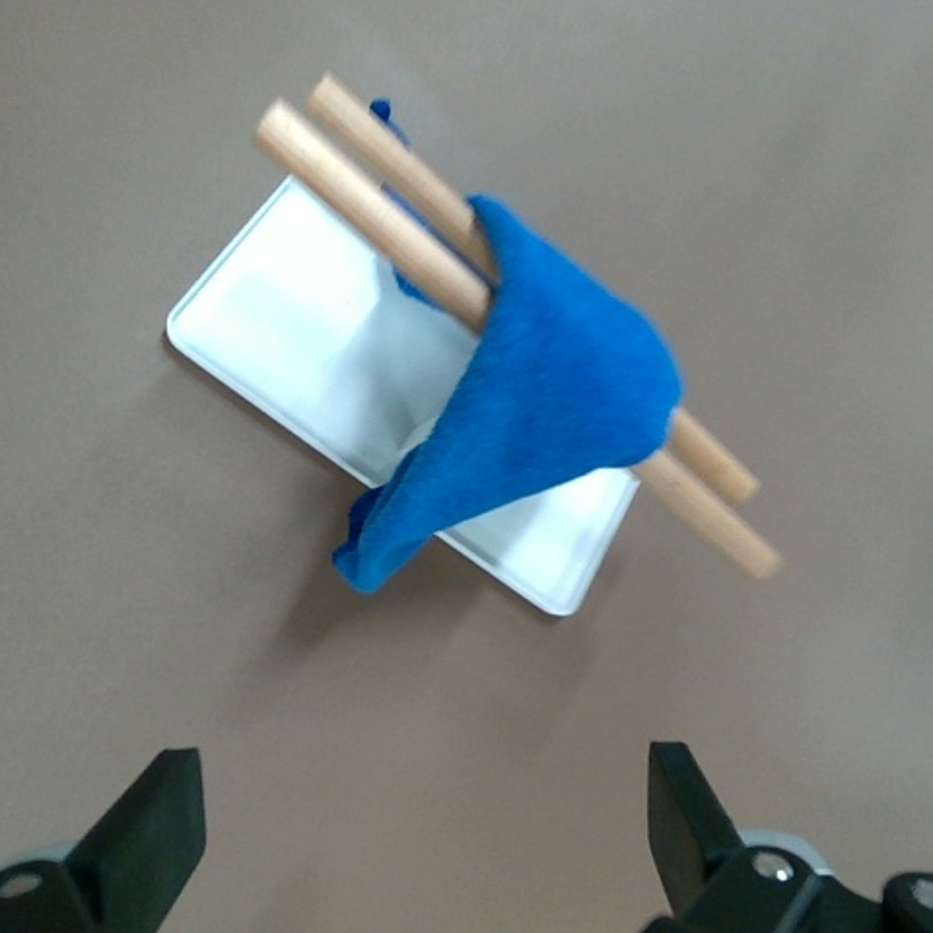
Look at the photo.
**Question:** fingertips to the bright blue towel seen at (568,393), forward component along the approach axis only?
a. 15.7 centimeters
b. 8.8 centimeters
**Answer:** b

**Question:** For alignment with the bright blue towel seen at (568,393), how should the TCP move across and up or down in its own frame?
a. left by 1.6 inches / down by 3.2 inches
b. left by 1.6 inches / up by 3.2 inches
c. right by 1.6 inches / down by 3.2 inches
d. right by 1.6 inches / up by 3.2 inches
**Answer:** d

